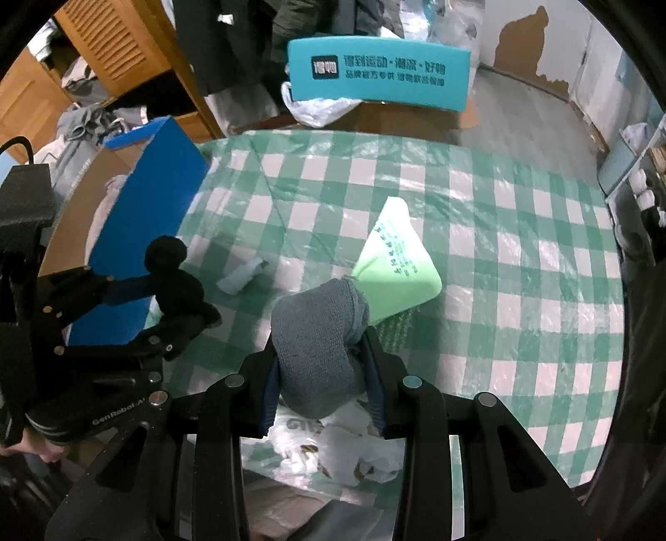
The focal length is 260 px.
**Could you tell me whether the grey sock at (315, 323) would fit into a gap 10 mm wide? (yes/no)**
no

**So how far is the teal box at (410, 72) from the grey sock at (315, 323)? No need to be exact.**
477 mm

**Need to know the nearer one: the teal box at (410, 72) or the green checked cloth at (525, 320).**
the green checked cloth

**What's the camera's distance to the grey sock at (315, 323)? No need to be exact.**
99 mm

